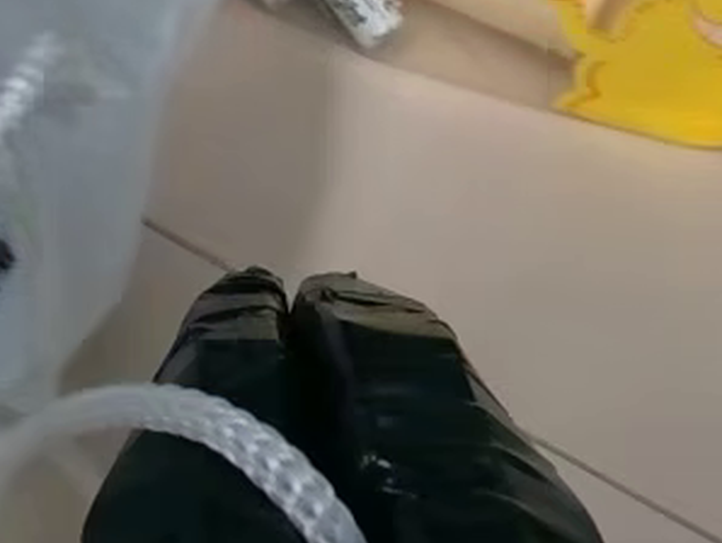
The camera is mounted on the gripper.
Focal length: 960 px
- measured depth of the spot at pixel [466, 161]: 245 mm
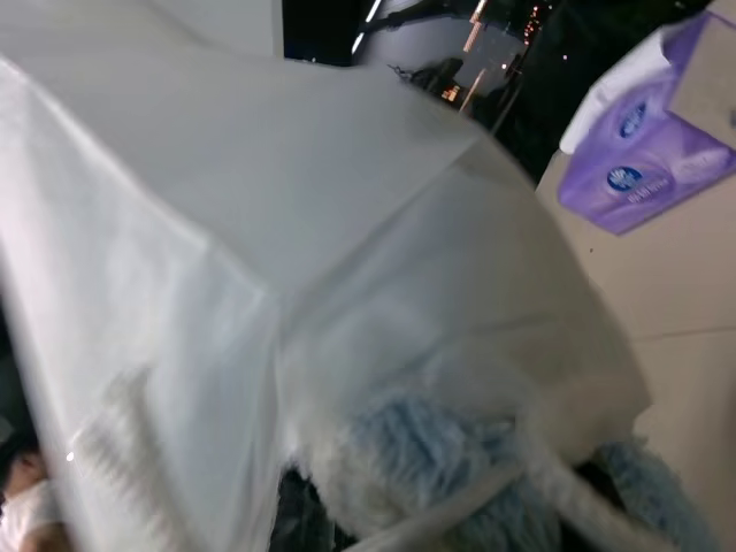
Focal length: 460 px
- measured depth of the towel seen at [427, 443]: 47 mm
